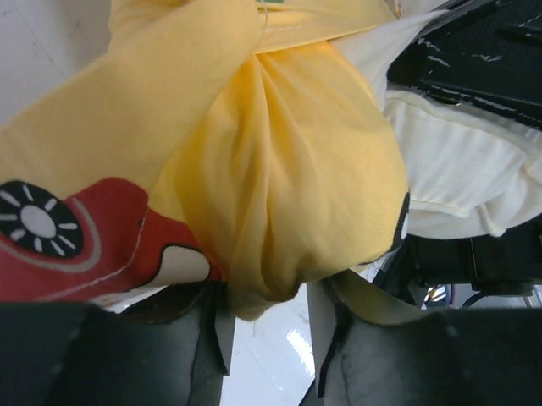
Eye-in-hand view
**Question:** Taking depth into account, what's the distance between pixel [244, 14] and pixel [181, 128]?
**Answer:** roughly 2.9 cm

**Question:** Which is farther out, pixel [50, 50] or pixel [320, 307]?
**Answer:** pixel [50, 50]

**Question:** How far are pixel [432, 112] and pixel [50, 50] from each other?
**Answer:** roughly 21.7 cm

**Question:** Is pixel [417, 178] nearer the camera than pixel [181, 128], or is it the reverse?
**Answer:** pixel [181, 128]

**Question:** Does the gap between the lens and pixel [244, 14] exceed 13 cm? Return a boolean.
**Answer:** false

